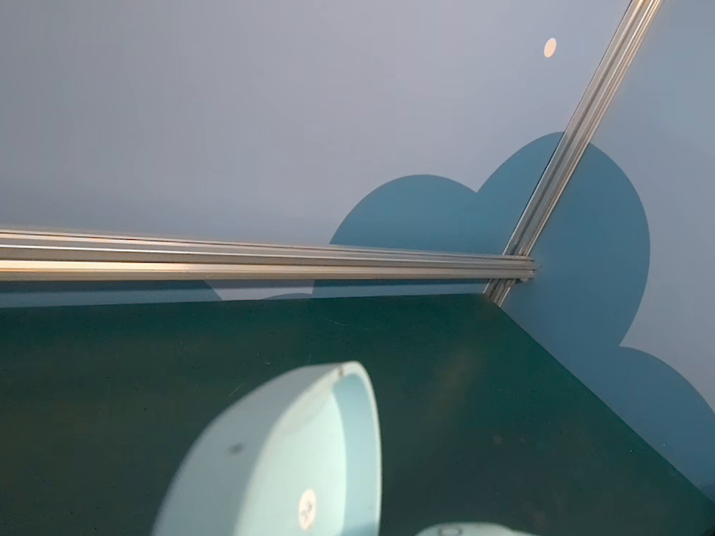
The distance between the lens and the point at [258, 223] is 57.9 cm.
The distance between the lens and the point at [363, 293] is 70.4 cm.
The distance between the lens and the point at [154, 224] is 52.7 cm.
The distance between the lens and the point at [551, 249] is 80.4 cm.
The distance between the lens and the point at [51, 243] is 45.2 cm.
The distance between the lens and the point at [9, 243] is 43.7 cm.
